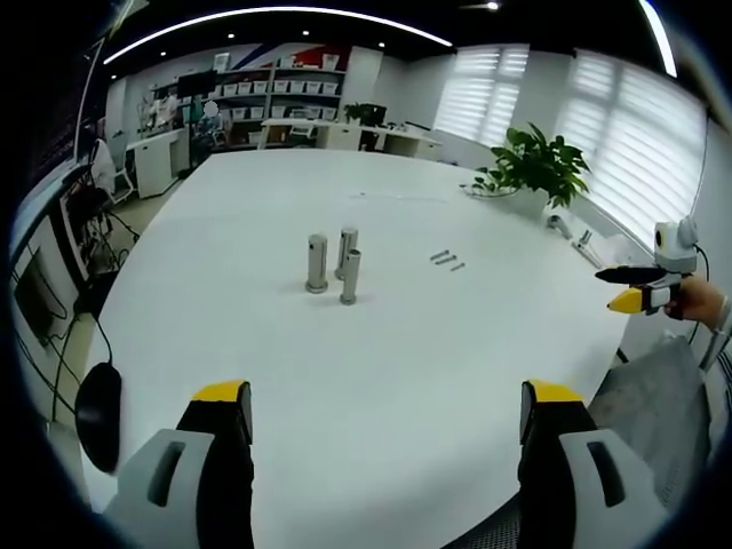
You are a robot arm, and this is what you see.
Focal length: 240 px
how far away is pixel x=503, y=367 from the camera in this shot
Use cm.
23.6 cm
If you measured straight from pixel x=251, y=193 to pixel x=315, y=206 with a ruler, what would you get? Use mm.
163 mm
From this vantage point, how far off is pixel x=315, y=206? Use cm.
44.8 cm
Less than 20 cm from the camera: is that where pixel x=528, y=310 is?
No
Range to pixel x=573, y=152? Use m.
0.579 m
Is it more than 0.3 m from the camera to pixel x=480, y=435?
No
